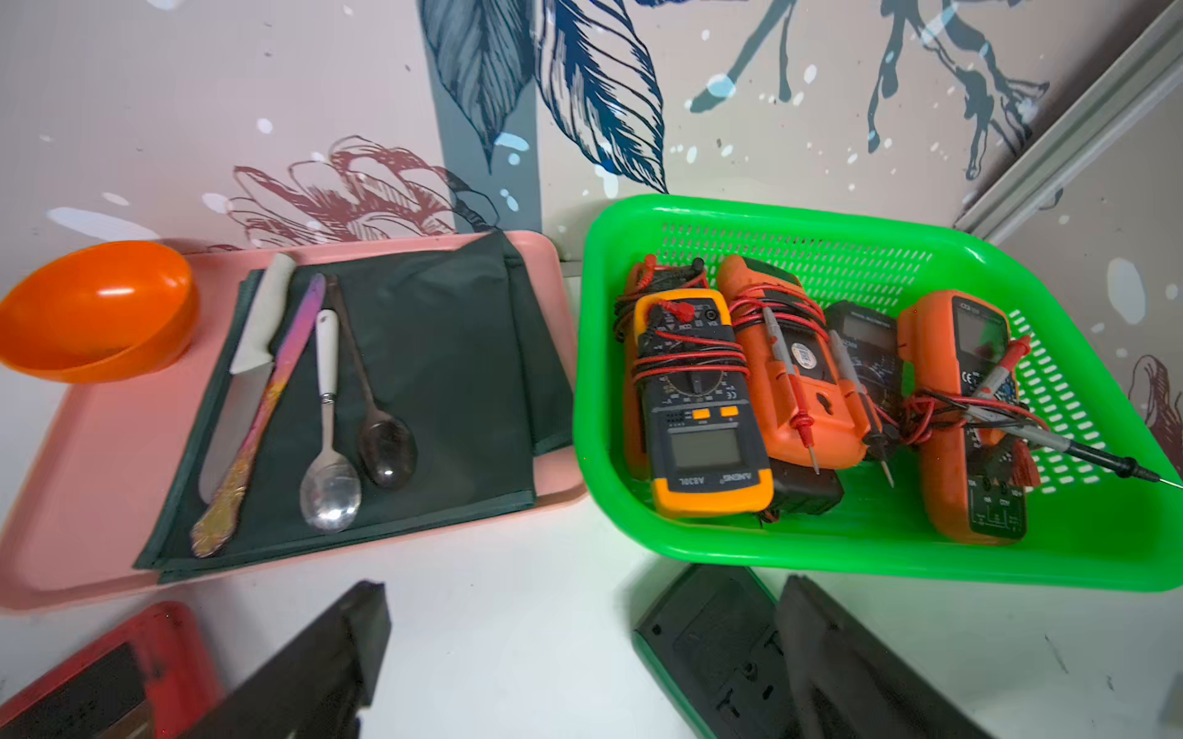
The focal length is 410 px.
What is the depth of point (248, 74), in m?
0.293
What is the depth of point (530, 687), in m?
0.251
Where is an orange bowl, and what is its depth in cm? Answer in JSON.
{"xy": [100, 316], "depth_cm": 31.5}
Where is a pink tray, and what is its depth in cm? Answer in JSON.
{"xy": [121, 488], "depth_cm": 28.3}
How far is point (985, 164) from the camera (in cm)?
50.1
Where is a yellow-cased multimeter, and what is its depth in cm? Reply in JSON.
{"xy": [708, 457], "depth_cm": 24.5}
